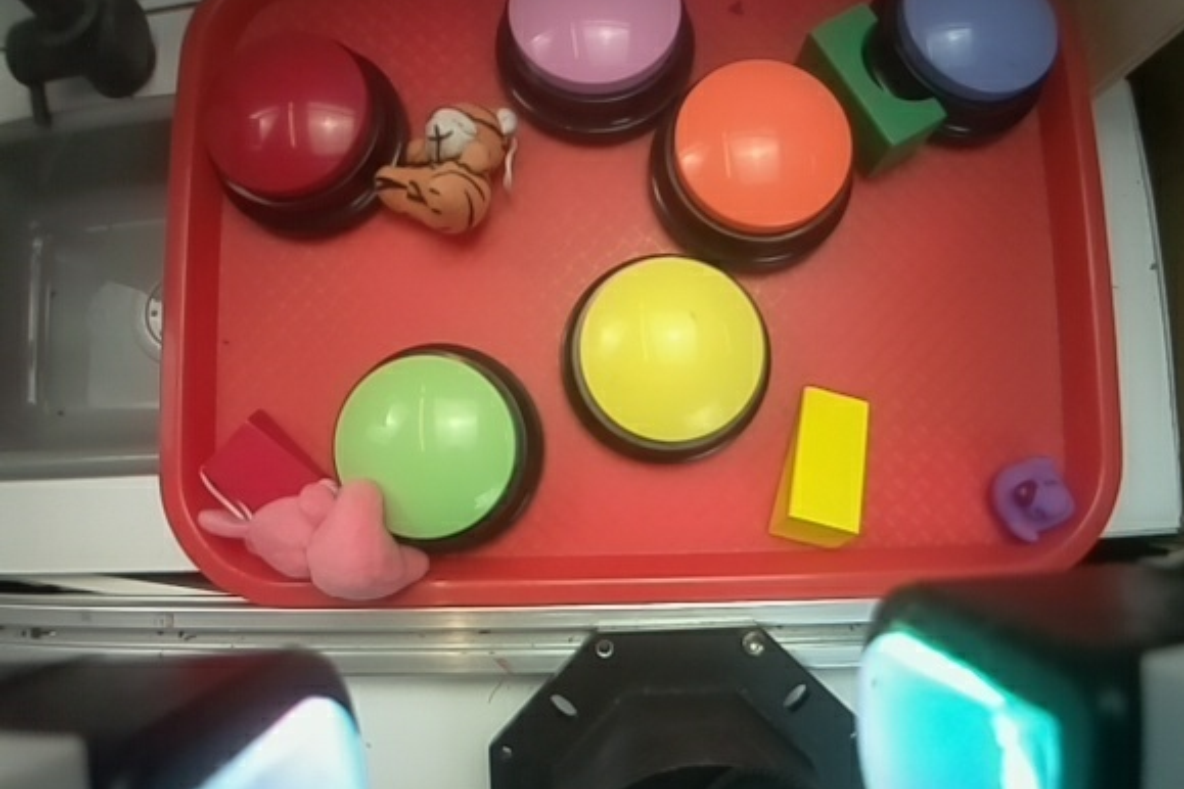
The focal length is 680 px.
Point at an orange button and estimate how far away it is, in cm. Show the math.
Pixel: (761, 150)
Edge pixels: (671, 149), (851, 149)
Apparent size = 851 - 671 = 180 px
Physical size ≈ 7.2 cm
Depth = focal length · physical size / apparent size = 680 · 7.2 / 180 = 27.2 cm
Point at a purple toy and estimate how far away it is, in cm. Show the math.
Pixel: (1031, 499)
Edge pixels: (998, 516), (1064, 479)
Apparent size = √((1064 - 998)² + (516 - 479)²) = 76 px
Physical size ≈ 3.2 cm
Depth = focal length · physical size / apparent size = 680 · 3.2 / 76 = 28.6 cm
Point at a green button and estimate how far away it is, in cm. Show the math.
Pixel: (434, 442)
Edge pixels: (363, 378), (493, 508)
Apparent size = √((493 - 363)² + (508 - 378)²) = 184 px
Physical size ≈ 7.1 cm
Depth = focal length · physical size / apparent size = 680 · 7.1 / 184 = 26.2 cm
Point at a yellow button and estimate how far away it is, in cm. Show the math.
Pixel: (667, 354)
Edge pixels: (666, 256), (666, 460)
Apparent size = 460 - 256 = 204 px
Physical size ≈ 8.1 cm
Depth = focal length · physical size / apparent size = 680 · 8.1 / 204 = 27.0 cm
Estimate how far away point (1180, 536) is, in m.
0.298
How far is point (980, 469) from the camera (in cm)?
29.4
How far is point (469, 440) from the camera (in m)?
0.256
